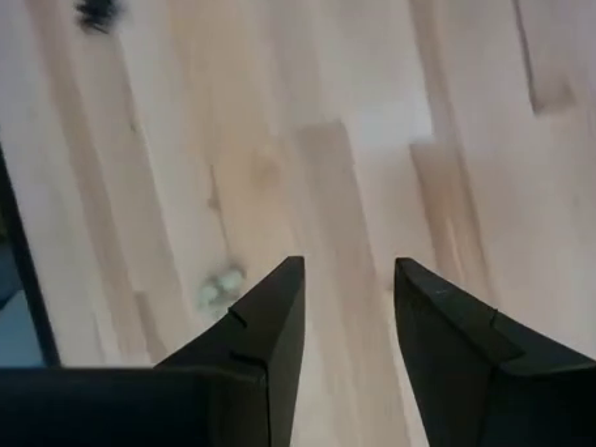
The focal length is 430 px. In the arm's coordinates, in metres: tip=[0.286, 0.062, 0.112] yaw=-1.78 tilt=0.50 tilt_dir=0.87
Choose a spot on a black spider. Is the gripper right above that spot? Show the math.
Black spider: pixel (98, 8)
Going straight down, the gripper lands at: (438, 223)
Offset right in the picture ≈ -0.210 m
Offset up in the picture ≈ 0.124 m
Picture right, in the arm's axes = (cos(yaw), sin(yaw)) = (cos(-1.78), sin(-1.78)) = (-0.208, -0.978)
Picture up, in the arm's axes = (-sin(yaw), cos(yaw)) = (0.978, -0.208)
Move = offset right * picture right + offset up * picture up = -0.210 * (-0.208, -0.978) + 0.124 * (0.978, -0.208) = (0.165, 0.180) m
New position = tip + move = (0.286, 0.062) + (0.165, 0.180) = (0.451, 0.242) m
Length of the move = sqrt(0.165^2 + 0.180^2) = 0.244 m
Lined up (within 0.02 m)? 0.244 >= 0.02, so no
